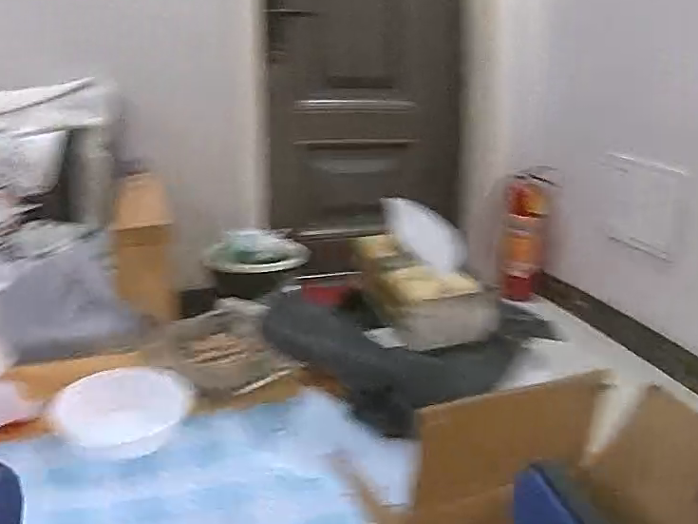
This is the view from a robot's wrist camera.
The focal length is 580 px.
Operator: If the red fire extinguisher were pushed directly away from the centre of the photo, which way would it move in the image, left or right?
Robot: right
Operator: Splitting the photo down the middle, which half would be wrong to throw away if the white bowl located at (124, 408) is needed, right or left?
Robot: left
